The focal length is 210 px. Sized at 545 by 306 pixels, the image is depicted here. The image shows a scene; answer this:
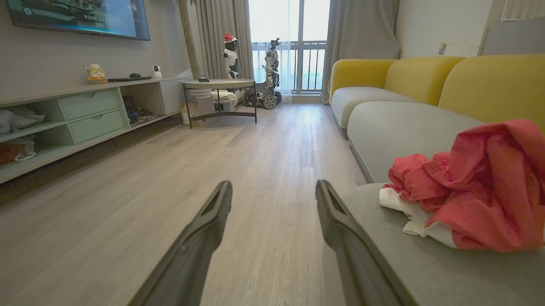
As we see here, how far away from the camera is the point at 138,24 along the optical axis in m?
2.180

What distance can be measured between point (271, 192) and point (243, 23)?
3.280 meters

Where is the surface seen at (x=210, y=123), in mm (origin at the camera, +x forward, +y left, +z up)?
(2487, 720, 339)

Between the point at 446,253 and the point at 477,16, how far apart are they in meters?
2.159

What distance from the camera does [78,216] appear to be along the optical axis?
0.965 metres

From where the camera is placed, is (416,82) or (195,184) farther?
(416,82)

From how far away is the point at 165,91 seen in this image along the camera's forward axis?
209.7 cm

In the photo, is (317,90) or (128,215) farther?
(317,90)

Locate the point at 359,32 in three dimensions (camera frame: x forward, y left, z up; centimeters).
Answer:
(307.9, -129.9, 176.6)

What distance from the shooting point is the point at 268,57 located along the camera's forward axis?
3209 millimetres

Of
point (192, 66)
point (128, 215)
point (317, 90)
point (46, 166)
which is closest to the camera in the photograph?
point (128, 215)

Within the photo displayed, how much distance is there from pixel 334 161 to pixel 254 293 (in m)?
1.004

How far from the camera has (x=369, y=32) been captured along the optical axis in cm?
303.5

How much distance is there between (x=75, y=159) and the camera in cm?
161.2

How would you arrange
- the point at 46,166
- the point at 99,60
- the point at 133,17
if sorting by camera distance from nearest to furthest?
the point at 46,166 → the point at 99,60 → the point at 133,17

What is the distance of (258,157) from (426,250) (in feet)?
4.216

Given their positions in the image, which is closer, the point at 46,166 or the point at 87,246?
the point at 87,246

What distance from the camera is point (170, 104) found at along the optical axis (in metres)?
2.190

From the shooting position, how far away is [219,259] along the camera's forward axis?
0.729 meters

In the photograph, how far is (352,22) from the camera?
3.080 meters

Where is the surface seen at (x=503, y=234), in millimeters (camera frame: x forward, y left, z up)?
(225, -260, -92)

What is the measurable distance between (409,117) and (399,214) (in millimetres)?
864

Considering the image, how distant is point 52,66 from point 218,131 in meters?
1.334
